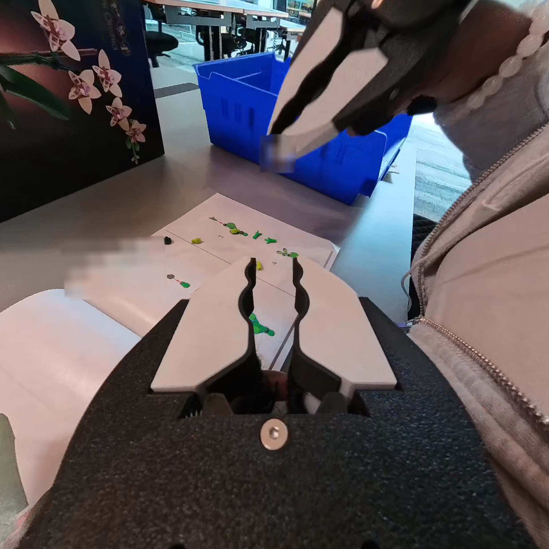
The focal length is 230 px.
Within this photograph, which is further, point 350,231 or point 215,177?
point 215,177

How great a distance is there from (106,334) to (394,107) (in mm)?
262

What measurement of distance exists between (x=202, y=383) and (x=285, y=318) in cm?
13.8

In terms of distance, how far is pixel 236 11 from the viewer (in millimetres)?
2220

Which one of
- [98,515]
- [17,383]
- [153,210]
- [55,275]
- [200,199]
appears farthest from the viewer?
[200,199]

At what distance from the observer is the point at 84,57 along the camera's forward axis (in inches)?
8.49

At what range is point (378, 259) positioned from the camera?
0.890 ft

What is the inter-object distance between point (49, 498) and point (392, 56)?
0.719 ft

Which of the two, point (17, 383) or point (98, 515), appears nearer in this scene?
point (98, 515)

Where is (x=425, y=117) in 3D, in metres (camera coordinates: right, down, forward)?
(2.367, -2.461, 3.615)

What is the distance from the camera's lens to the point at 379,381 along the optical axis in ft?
0.210

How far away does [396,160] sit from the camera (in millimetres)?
484

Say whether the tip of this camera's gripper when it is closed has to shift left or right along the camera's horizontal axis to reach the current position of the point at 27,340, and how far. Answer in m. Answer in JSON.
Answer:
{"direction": "left", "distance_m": 0.161}

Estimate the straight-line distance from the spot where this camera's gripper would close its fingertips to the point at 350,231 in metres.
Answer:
0.188

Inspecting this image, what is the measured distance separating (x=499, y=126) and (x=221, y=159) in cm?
33.0

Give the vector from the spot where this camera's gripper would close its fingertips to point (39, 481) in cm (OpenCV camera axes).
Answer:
(-11.7, 11.2, -3.0)

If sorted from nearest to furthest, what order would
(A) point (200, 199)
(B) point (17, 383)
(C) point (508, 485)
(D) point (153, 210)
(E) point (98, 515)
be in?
1. (E) point (98, 515)
2. (C) point (508, 485)
3. (B) point (17, 383)
4. (D) point (153, 210)
5. (A) point (200, 199)

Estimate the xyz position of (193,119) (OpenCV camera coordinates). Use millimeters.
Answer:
(-162, -310, 460)

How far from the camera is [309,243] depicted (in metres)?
0.270

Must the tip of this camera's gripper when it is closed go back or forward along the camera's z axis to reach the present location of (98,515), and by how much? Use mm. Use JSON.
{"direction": "back", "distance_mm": 104}

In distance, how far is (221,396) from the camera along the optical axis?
6.0cm

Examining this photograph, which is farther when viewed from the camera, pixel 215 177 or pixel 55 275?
pixel 215 177

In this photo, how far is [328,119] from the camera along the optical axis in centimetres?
15.4

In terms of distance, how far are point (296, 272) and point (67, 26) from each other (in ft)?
0.958

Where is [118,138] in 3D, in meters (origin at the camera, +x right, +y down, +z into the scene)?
(-0.187, -0.164, 0.277)

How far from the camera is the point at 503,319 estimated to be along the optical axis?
11.3 centimetres

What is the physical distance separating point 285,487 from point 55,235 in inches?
11.16
